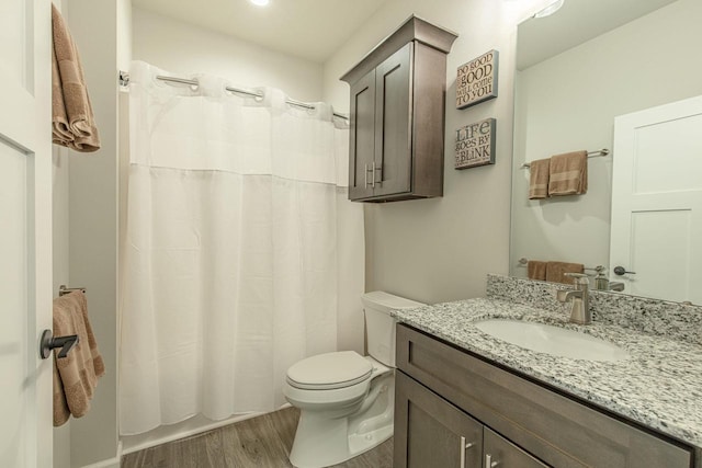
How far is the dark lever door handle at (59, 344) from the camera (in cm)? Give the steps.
Edge pixels: (40, 341), (78, 341)
Real size ≈ 8.4 cm
Apparent size = 78 - 40 = 38 px
Focal length ≈ 300 px
Depth = focal length × real size / apparent size = 300 × 8.4 / 38 = 66.3 cm
